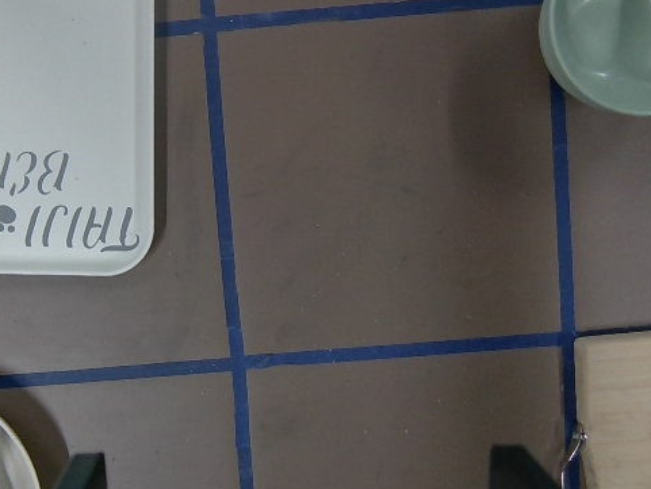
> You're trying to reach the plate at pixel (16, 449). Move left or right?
Left
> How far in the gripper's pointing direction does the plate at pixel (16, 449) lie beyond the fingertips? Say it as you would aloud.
Two hundred eighty-three millimetres
